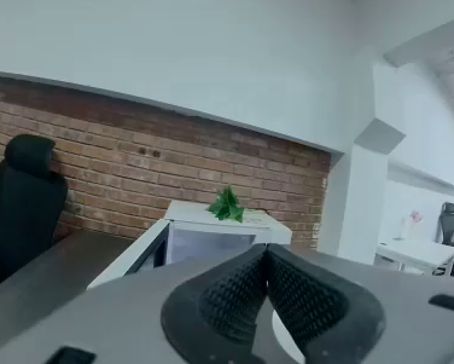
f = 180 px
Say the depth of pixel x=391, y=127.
about 79.4cm

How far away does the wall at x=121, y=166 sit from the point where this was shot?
about 85.9cm

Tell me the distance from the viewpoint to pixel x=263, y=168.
about 100.6cm

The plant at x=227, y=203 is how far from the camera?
about 66.4cm

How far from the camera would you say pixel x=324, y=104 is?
about 91.1cm

